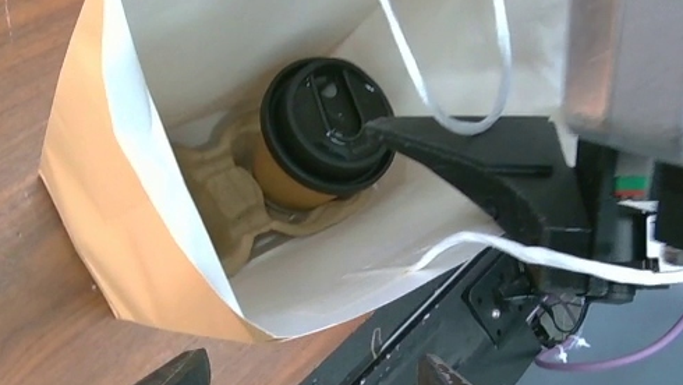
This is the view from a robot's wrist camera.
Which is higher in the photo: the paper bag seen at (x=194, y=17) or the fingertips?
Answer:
the paper bag seen at (x=194, y=17)
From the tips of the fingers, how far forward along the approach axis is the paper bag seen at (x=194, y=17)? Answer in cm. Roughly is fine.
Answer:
16 cm
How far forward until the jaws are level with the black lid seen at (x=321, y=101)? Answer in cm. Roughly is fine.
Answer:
21 cm
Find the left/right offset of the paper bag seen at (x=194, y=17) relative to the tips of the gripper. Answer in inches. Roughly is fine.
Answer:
2 in to the left
